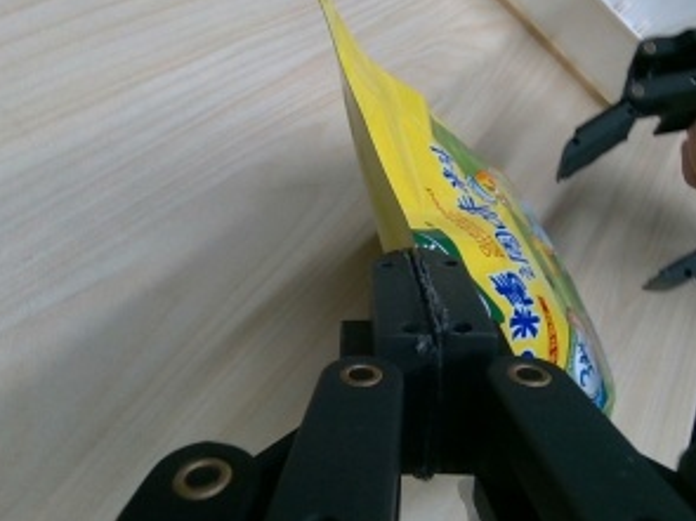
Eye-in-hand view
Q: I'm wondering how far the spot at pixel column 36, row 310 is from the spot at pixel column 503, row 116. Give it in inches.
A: 10.6
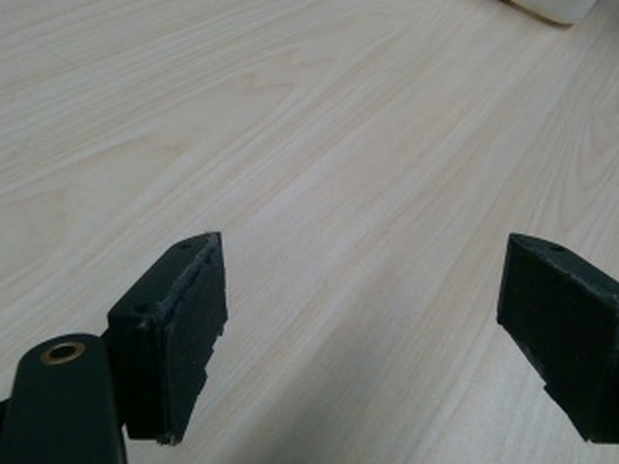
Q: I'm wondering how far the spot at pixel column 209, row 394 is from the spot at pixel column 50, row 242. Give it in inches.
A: 3.4
